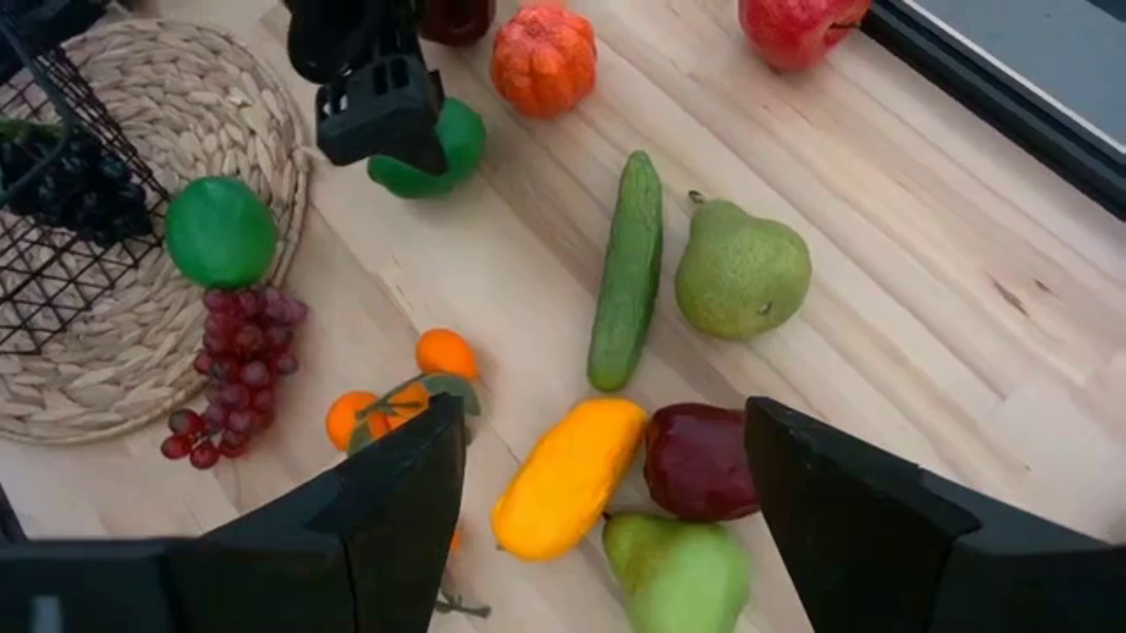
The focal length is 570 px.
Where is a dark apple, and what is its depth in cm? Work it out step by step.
Position in the image: (701, 461)
Edge pixels: (701, 403), (701, 521)
Size in the image = 521 - 403 = 118 px
Actual size ~ 6.5 cm
Distance = focal length * actual size / size in the image = 570 * 6.5 / 118 = 31.4 cm
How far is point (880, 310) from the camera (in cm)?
36.9
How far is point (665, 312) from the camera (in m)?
0.391
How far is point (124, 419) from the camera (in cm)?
43.0
